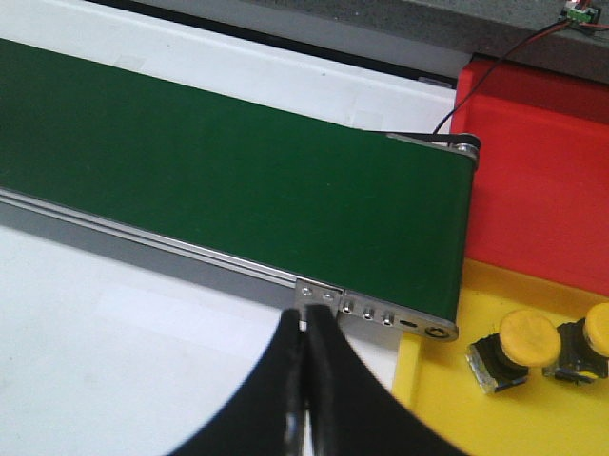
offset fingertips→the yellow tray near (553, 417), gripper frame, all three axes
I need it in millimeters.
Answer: 181 mm to the right, 190 mm down, 178 mm forward.
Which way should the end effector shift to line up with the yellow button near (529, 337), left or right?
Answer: Right.
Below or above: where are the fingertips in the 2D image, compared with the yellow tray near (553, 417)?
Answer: Above.
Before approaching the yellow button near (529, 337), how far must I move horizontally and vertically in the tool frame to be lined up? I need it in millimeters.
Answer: 143 mm to the right, 109 mm down.
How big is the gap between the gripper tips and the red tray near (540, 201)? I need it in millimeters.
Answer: Approx. 408 mm.
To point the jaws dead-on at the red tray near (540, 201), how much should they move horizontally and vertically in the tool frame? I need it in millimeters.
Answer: 223 mm to the right, 74 mm down.
